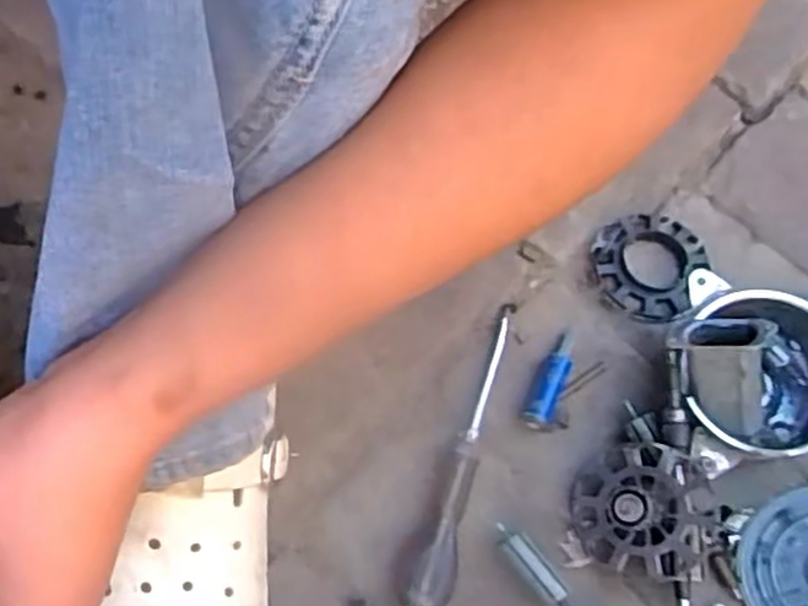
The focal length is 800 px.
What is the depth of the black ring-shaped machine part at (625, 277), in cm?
53.8
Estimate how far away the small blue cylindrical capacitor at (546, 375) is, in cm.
50.9
